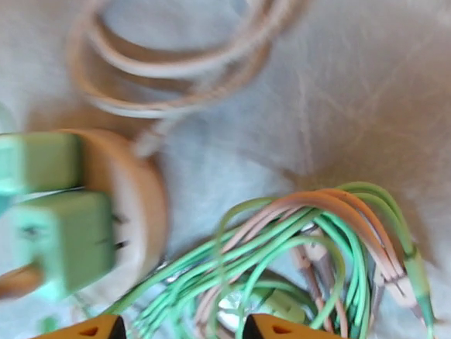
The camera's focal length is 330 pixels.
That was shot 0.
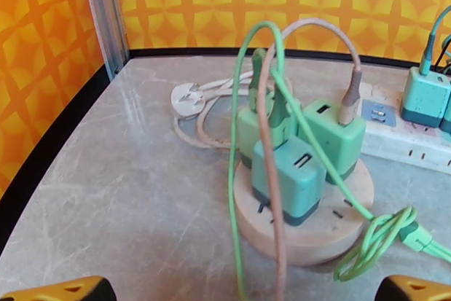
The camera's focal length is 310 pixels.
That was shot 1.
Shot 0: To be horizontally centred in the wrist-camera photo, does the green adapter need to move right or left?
right
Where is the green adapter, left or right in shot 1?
right
